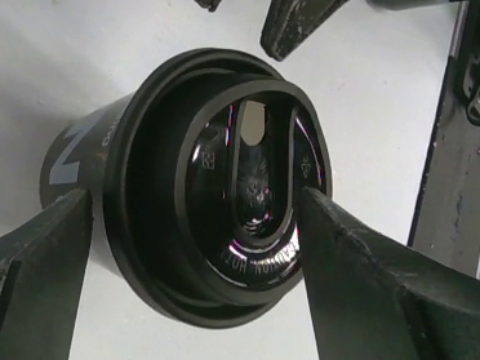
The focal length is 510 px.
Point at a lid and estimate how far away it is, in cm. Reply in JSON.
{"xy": [213, 190], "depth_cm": 15.2}
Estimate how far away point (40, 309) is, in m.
0.10
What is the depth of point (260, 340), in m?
0.30
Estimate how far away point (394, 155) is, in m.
0.41
